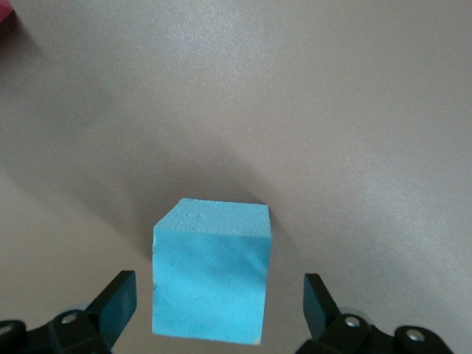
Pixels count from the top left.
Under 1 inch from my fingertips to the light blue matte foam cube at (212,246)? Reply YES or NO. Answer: NO
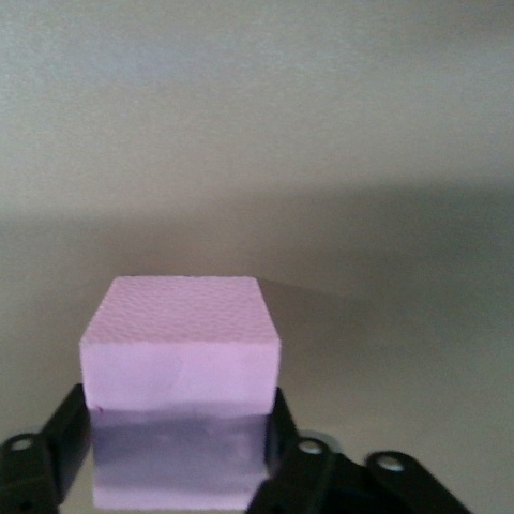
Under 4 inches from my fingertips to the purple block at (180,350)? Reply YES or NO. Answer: YES
